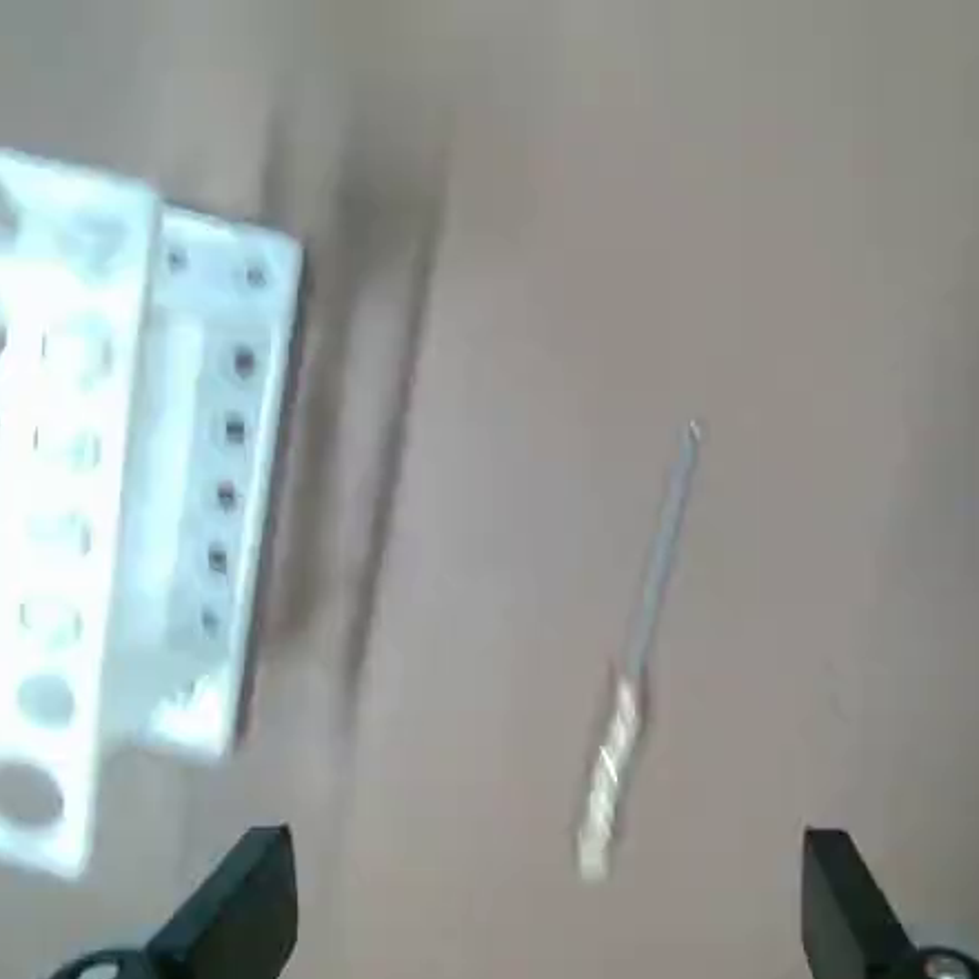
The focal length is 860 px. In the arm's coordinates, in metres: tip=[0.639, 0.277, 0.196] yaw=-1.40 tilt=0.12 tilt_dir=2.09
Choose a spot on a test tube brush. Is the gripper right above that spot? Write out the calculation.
Test tube brush: pixel (638, 653)
Going straight down, the gripper lands at: (637, 597)
Offset right in the image ≈ 0.000 m
Offset up in the image ≈ -0.023 m
Image right, in the arm's axes = (cos(yaw), sin(yaw)) = (cos(-1.40), sin(-1.40)) = (0.170, -0.985)
Image up, in the arm's axes = (-sin(yaw), cos(yaw)) = (0.985, 0.170)
Move = offset right × image right + offset up × image up = 0.000 × (0.170, -0.985) + (-0.023) × (0.985, 0.170) = (-0.023, -0.004) m
Goal = tip + move = (0.639, 0.277) + (-0.023, -0.004) = (0.616, 0.273) m
Distance to move = √((-0.023)² + (-0.004)²) = 0.023 m
Lined up (within 0.02 m)? 0.023 ≥ 0.02, so no
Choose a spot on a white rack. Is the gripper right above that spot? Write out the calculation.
White rack: pixel (67, 478)
Going straight down, the gripper lands at: (637, 597)
Offset right in the image ≈ -0.168 m
Offset up in the image ≈ 0.057 m
Image right, in the arm's axes = (cos(yaw), sin(yaw)) = (cos(-1.40), sin(-1.40)) = (0.170, -0.985)
Image up, in the arm's axes = (-sin(yaw), cos(yaw)) = (0.985, 0.170)
Move = offset right × image right + offset up × image up = -0.168 × (0.170, -0.985) + 0.057 × (0.985, 0.170) = (0.028, 0.175) m
Goal = tip + move = (0.639, 0.277) + (0.028, 0.175) = (0.667, 0.452) m
Distance to move = √(0.028² + 0.175²) = 0.177 m
Lined up (within 0.02 m)? 0.177 ≥ 0.02, so no
